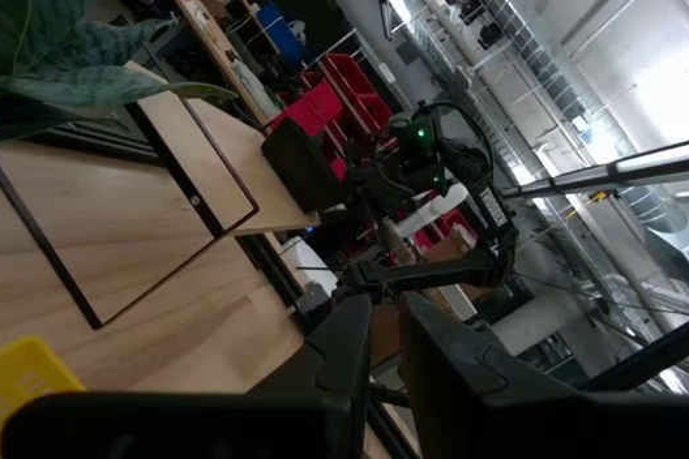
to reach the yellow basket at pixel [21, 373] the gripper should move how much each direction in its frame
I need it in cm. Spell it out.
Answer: Twenty centimetres left, ten centimetres down and eleven centimetres forward.
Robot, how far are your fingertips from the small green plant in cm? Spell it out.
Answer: Twenty-two centimetres.
